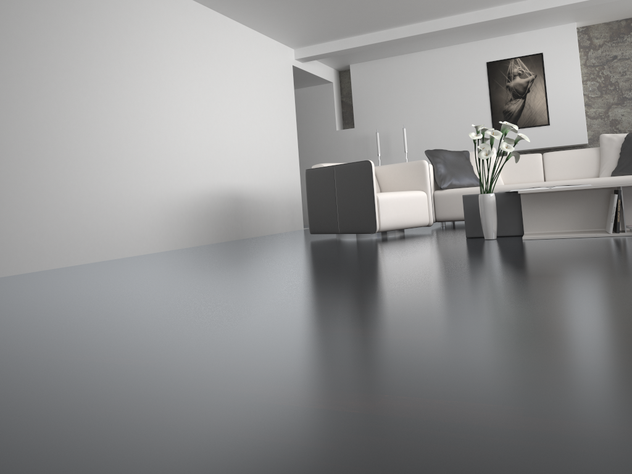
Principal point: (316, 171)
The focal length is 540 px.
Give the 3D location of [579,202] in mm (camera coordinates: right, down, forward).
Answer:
(1758, 206, 3621)

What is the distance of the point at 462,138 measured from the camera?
25.8ft

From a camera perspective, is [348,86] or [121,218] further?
[348,86]

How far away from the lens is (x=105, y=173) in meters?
4.34

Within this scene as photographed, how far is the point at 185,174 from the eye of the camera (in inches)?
206

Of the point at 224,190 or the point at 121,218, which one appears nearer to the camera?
the point at 121,218

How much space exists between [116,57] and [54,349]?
3613mm

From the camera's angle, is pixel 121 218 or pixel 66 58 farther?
pixel 121 218

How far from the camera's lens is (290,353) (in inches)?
46.5

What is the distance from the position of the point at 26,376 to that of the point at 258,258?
2.35 m

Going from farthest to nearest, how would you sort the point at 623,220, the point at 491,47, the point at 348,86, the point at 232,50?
the point at 348,86
the point at 491,47
the point at 232,50
the point at 623,220

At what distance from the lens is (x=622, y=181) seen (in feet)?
16.0

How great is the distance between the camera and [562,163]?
563 cm

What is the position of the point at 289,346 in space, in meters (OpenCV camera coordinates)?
(-0.06, 0.40, 1.25)

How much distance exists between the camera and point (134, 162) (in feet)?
15.2

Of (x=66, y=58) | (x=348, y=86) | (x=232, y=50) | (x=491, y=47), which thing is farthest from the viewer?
(x=348, y=86)

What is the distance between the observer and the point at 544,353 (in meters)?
1.05

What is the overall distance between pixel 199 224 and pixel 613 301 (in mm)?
4341

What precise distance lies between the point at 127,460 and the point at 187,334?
2.42 ft

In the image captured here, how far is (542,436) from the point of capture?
0.70m

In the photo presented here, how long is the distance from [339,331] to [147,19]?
431cm

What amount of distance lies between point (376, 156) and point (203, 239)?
3.78m

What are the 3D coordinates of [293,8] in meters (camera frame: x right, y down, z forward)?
(-0.25, -1.81, 6.03)
